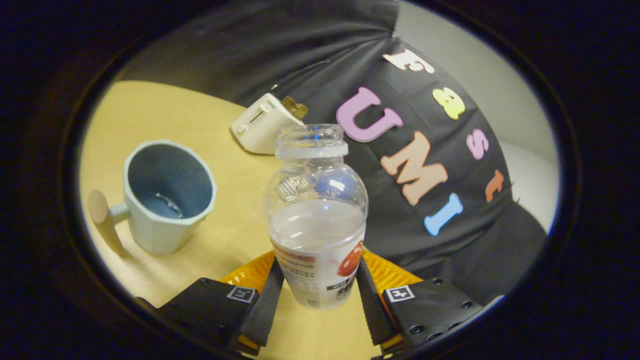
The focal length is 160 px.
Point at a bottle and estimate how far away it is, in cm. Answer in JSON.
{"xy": [316, 200], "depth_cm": 8.3}
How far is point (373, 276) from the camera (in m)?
0.09
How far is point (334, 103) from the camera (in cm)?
75.6
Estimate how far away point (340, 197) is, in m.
0.09
